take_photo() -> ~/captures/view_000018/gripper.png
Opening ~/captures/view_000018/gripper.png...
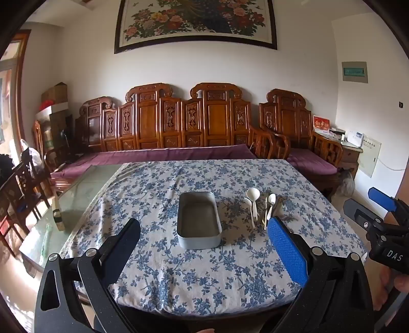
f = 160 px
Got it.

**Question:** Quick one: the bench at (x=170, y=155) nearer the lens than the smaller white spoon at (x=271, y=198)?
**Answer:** No.

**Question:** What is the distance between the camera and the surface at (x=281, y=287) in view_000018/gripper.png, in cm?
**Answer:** 27.5 centimeters.

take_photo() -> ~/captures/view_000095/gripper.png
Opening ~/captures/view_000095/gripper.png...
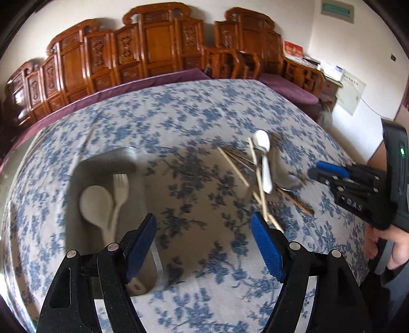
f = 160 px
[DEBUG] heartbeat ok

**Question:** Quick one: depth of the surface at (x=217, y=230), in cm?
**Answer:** 20.4 centimeters.

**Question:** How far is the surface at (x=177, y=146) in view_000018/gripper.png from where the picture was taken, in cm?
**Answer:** 154.8 centimeters.

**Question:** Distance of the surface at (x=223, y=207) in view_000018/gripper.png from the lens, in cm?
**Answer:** 56.7 centimeters.

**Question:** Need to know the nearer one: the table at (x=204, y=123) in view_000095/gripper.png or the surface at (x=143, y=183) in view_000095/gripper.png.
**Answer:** The surface at (x=143, y=183) in view_000095/gripper.png.

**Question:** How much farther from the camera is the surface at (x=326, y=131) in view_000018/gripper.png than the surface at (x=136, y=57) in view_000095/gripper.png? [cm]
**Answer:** 64.3 centimeters.

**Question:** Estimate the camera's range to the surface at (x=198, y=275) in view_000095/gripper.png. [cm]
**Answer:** 16.4 centimeters.

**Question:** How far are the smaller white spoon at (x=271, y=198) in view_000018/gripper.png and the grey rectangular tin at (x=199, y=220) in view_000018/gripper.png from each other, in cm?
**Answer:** 30.2 centimeters.

